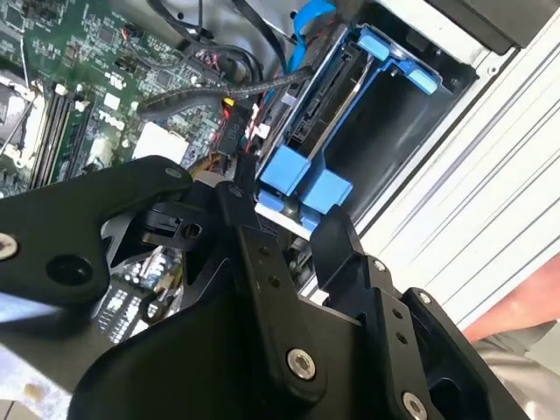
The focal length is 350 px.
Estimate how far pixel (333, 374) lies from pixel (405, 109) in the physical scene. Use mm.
approx 209 millimeters
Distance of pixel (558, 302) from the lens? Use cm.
Looks like 51.4 centimeters.
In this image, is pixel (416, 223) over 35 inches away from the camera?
no
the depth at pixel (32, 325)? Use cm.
Around 6.0 centimeters.
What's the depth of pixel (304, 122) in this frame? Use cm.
I'd estimate 20.0 centimeters.
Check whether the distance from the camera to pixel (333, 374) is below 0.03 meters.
no
